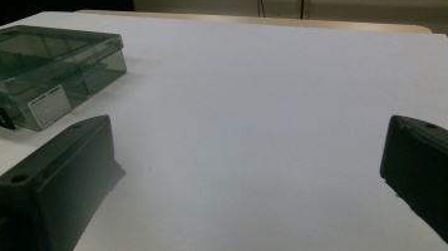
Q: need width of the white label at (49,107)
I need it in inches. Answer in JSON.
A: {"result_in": 1.3}
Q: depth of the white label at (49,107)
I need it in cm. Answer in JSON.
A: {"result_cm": 25.0}
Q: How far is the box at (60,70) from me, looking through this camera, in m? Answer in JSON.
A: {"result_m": 0.260}
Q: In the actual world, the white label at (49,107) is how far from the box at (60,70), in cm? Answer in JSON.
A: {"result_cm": 3.7}
